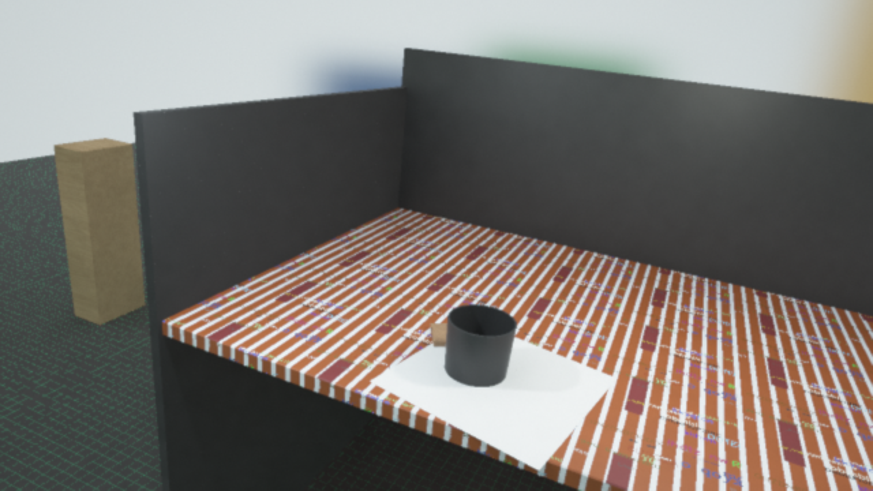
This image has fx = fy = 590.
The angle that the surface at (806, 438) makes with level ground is 0 deg.
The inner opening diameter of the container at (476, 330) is 4.3 inches.
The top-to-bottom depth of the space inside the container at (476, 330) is 3.4 inches.
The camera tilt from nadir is 70 deg.
